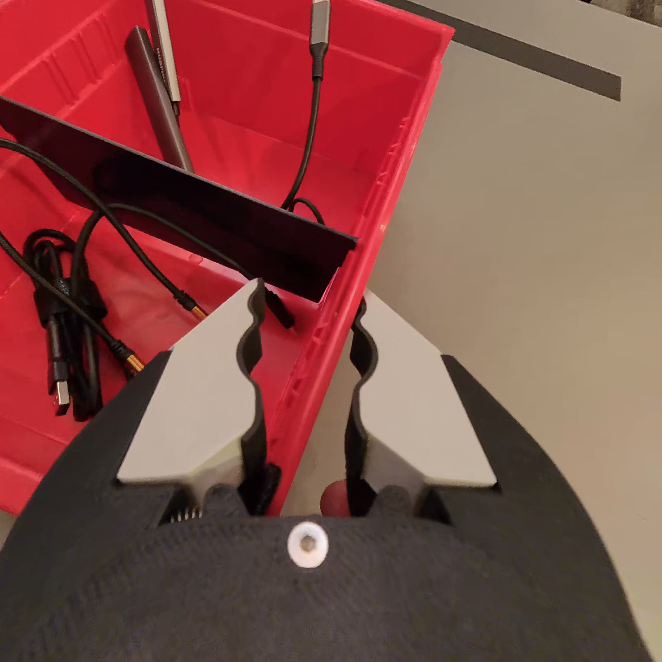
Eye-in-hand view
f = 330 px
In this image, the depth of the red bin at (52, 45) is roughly 15.9 cm.
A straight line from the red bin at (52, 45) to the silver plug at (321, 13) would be 14.4 cm long.
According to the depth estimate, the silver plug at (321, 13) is 15.8 cm from the camera.
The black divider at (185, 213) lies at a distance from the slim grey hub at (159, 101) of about 8.8 cm.
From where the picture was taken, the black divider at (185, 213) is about 16.4 cm away.
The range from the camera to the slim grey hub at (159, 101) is 18.9 cm.
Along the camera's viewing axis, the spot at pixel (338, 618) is 4.5 cm out.
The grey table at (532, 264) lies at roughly 26.7 cm from the camera.
